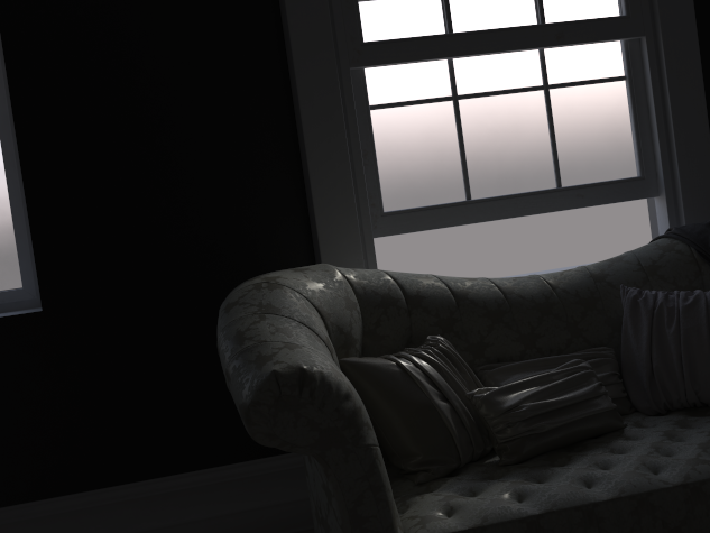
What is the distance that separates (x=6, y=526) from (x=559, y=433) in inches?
88.4

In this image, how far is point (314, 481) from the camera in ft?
9.32

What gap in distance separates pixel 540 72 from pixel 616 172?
1.88 ft

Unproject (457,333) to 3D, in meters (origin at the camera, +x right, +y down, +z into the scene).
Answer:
(0.37, 0.25, 3.64)

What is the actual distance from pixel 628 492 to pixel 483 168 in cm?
190

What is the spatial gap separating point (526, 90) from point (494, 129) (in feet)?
0.76

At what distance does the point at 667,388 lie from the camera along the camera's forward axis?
3496mm

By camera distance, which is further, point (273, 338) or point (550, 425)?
point (550, 425)

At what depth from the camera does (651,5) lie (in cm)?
445

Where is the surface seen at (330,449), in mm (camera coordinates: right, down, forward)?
(-63, 472, 2575)

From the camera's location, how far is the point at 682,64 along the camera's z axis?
444 centimetres

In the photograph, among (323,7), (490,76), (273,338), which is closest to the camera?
(273,338)

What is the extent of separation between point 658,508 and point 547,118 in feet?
6.91

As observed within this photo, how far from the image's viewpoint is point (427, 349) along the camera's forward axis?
3.42 m

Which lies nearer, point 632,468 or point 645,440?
point 632,468

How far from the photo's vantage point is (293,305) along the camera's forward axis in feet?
10.1

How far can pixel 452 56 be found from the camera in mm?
4234

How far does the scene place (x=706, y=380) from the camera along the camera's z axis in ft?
11.3

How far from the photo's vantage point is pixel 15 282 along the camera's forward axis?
169 inches

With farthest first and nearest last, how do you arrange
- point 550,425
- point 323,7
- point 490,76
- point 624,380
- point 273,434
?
1. point 490,76
2. point 323,7
3. point 624,380
4. point 550,425
5. point 273,434

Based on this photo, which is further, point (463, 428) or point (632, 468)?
point (463, 428)

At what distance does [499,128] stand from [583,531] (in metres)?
2.11

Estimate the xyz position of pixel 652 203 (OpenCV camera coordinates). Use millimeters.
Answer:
(1463, -309, 4894)
